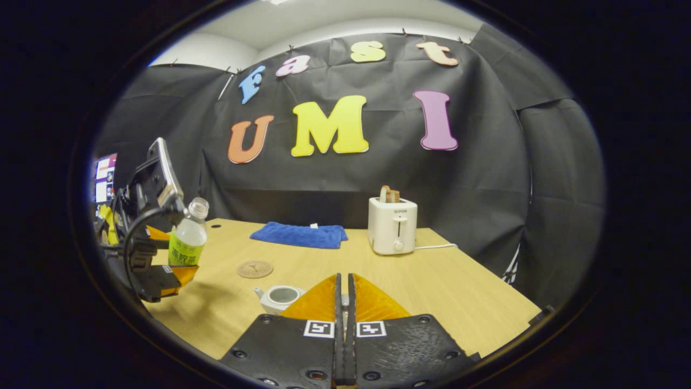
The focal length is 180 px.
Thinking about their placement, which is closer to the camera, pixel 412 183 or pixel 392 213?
pixel 392 213

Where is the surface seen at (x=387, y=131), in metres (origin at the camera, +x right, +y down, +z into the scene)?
(0.184, -0.382, 0.666)

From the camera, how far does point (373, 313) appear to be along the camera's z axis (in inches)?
3.30

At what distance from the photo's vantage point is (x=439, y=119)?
581 mm

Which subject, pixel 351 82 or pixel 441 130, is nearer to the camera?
pixel 441 130

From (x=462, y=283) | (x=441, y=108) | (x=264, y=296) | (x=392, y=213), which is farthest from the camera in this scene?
(x=441, y=108)

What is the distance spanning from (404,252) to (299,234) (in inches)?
15.43

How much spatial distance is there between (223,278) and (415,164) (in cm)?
78.1

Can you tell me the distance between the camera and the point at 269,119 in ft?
2.699

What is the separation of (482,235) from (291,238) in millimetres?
817

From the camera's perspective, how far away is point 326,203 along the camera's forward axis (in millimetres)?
803

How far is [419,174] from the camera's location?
0.676 m

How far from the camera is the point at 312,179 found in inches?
31.40

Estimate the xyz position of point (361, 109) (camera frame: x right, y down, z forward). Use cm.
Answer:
(8.1, -52.2, 68.0)

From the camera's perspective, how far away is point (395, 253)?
491 millimetres

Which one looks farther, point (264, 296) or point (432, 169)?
point (432, 169)

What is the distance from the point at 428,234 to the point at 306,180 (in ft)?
1.990

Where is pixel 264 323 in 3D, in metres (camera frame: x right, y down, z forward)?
(-0.039, 0.063, 0.063)

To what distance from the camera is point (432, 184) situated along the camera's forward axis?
674 millimetres

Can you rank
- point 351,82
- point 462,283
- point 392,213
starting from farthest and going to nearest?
point 351,82
point 392,213
point 462,283

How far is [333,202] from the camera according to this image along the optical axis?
0.794 m

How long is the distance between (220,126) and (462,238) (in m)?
1.703
